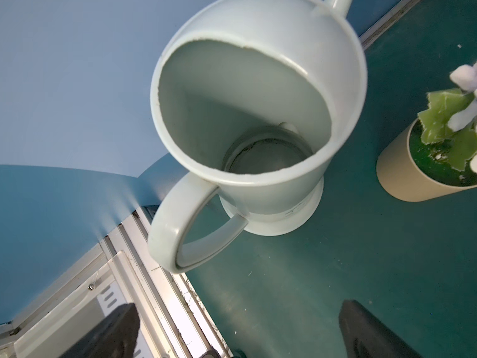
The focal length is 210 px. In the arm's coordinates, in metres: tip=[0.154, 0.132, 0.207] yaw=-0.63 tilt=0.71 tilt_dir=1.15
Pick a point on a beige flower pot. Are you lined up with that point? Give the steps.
Beige flower pot: pixel (405, 177)
Where the gripper would land, going straight down: (267, 251)
Error right in the picture ≈ 0.151 m
Error up in the picture ≈ 0.076 m
Picture right, in the arm's axes = (cos(yaw), sin(yaw)) = (cos(-0.63), sin(-0.63)) = (0.808, -0.589)
Picture up, in the arm's axes = (-sin(yaw), cos(yaw)) = (0.589, 0.808)
Move = error right × picture right + error up × picture up = 0.151 × (0.808, -0.589) + 0.076 × (0.589, 0.808) = (0.167, -0.028) m
Goal = tip + move = (0.154, 0.132) + (0.167, -0.028) = (0.321, 0.104) m
Distance to move = √(0.167² + (-0.028)²) = 0.169 m
Lined up (within 0.02 m)? 0.169 ≥ 0.02, so no
